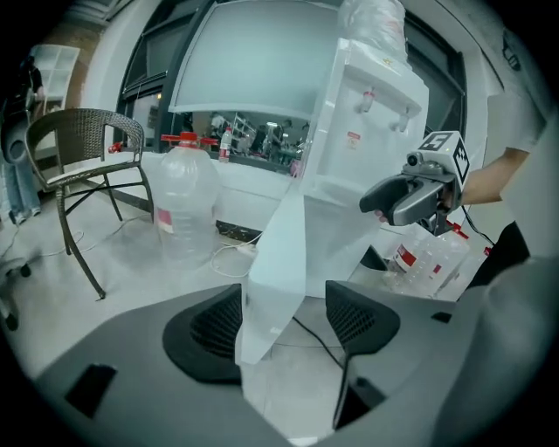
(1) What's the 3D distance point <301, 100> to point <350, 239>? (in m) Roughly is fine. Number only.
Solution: 0.93
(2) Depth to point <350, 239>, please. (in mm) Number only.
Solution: 410
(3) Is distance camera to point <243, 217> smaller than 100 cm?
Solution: yes
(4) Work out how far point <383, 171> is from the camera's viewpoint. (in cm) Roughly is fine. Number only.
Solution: 30
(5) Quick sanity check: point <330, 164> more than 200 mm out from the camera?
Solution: yes
